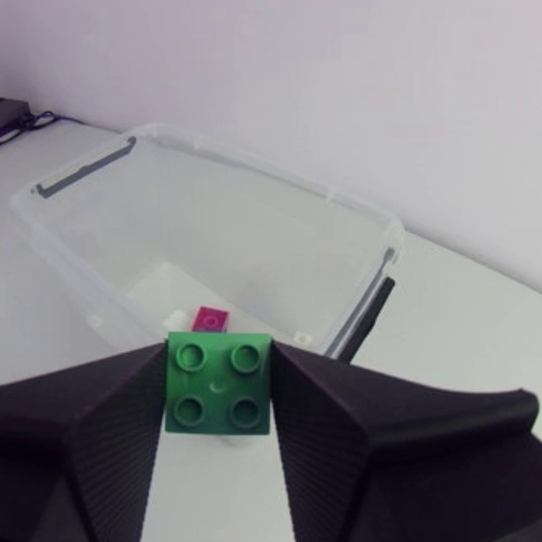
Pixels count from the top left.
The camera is 13 inches above the tabletop.
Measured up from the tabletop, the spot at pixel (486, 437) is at 11 inches.
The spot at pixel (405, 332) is 0 inches above the tabletop.
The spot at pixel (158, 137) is 7 inches above the tabletop.
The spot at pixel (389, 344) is 0 inches above the tabletop.
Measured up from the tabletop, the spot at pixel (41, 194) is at 7 inches.
